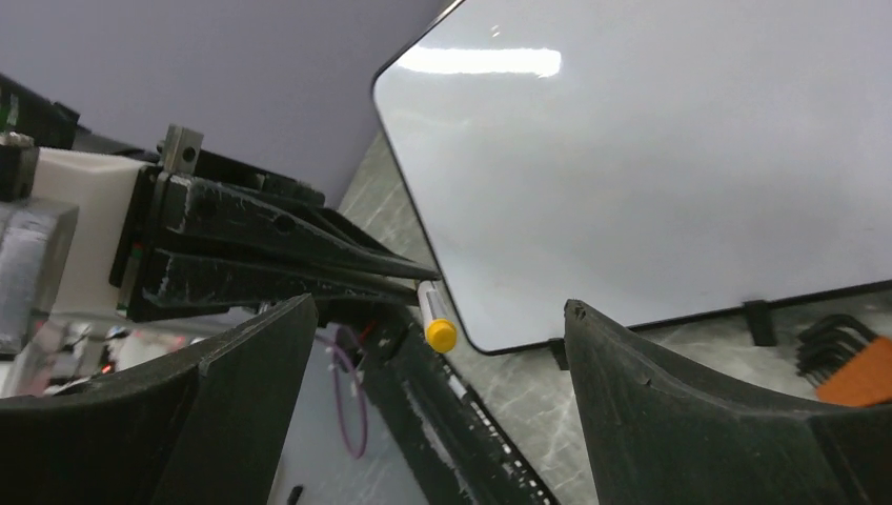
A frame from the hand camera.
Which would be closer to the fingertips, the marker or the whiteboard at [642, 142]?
The marker.
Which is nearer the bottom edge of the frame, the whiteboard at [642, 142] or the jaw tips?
The jaw tips.
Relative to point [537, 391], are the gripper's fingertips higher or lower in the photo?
Higher.
